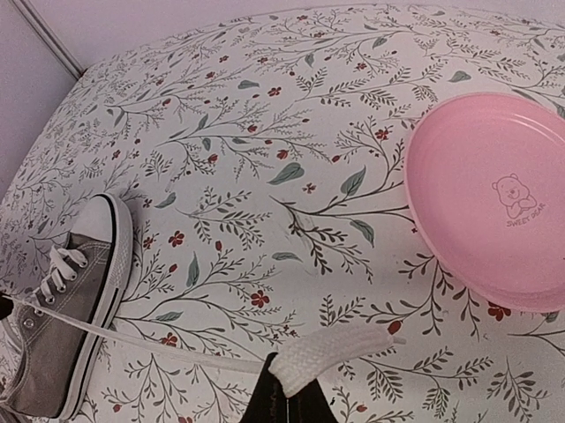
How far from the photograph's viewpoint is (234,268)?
0.793ft

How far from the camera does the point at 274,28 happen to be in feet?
1.38

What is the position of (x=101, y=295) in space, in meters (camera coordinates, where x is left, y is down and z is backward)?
(0.168, 0.079, -0.235)

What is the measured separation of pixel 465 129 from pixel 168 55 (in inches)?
19.95

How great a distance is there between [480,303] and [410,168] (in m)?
0.11

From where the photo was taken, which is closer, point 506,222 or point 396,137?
point 506,222

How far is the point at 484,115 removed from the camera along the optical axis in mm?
225

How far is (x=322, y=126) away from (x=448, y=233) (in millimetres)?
158

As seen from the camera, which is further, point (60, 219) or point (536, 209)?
point (60, 219)

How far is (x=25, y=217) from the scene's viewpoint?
0.39 metres

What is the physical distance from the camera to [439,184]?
0.719 feet

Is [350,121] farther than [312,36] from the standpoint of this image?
No

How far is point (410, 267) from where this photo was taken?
203mm

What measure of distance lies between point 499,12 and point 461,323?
0.47 meters

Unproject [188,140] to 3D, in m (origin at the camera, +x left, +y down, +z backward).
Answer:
(0.112, -0.082, -0.337)

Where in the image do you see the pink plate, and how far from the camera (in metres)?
(494, 189), 0.204 metres

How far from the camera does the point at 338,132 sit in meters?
0.28

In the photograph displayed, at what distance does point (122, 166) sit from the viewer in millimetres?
354
